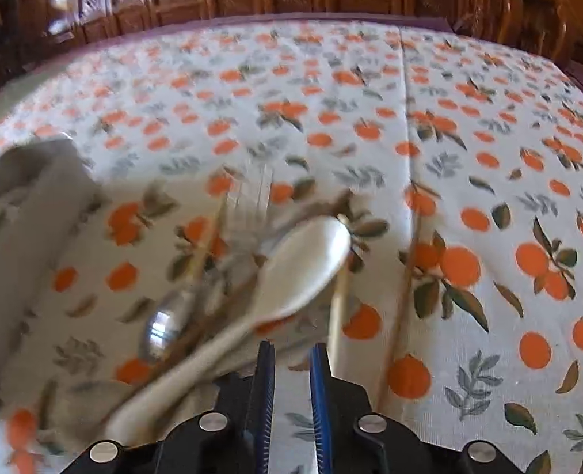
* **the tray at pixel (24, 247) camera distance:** 0.18 metres
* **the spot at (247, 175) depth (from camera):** 0.25 metres
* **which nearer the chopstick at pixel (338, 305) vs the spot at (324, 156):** the chopstick at pixel (338, 305)
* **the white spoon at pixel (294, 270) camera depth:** 0.18 metres
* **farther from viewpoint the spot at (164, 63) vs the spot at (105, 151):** the spot at (164, 63)
